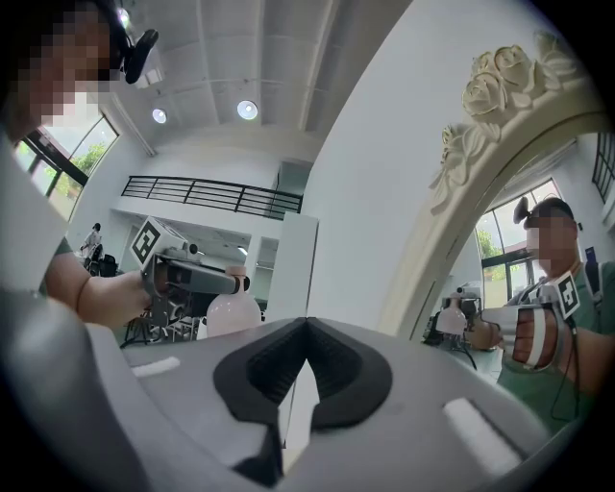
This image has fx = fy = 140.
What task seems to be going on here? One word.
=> Cleaning
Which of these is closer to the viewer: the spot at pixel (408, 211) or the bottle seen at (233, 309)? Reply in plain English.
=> Measured from the camera, the closer of the spot at pixel (408, 211) and the bottle seen at (233, 309) is the bottle seen at (233, 309).
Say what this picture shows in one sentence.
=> A fisheye view from a gripper shows a person holding a second gripper device with a pale pink bottle at its end, next to an ornate mirror that reflects them.
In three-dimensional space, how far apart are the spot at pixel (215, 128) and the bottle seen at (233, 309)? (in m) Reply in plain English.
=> The bottle seen at (233, 309) lies at a distance from the spot at pixel (215, 128) of about 6.16 metres.
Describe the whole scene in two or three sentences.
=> Black gripper jaws sit at the bottom of a wide fisheye view, with a person on the left using another gripper that carries a square black-and-white marker and holds a pale pink bottle. On the right, a mirror with a cream frame carved with roses reflects the person. Behind them is a bright, high-ceilinged room with white walls, large windows and a balcony with a black railing.
